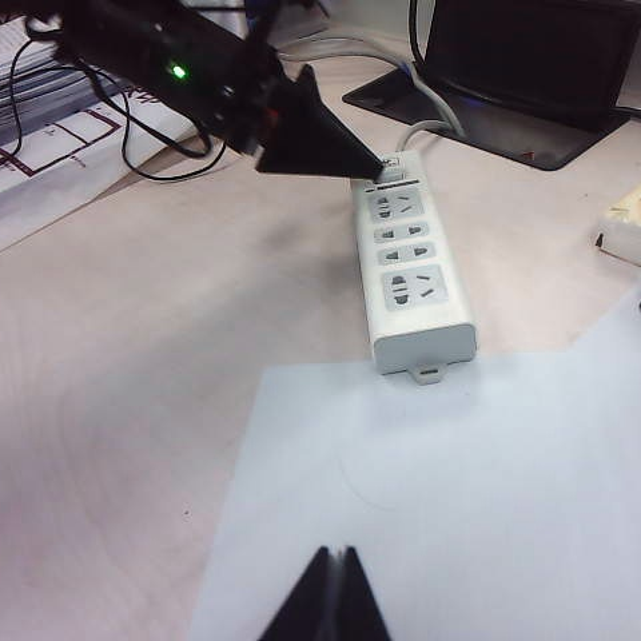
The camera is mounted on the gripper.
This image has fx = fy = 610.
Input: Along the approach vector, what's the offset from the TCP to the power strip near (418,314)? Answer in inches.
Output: 8.4 in.
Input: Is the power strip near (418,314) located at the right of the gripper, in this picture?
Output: yep
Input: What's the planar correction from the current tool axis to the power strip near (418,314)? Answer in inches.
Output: Right: 0.7 in / down: 3.3 in.
